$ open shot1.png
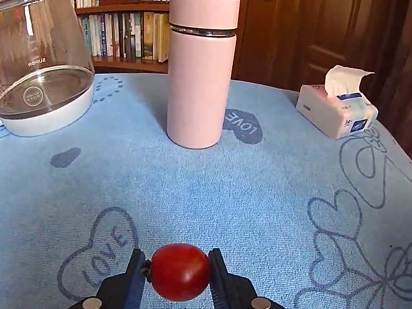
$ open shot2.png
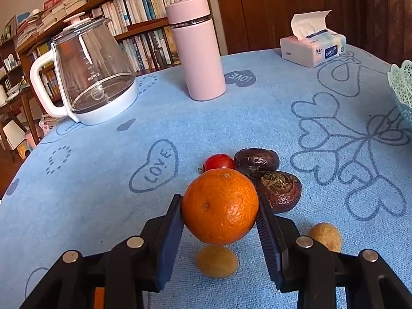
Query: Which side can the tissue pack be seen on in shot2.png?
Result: Right.
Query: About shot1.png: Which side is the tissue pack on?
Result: Right.
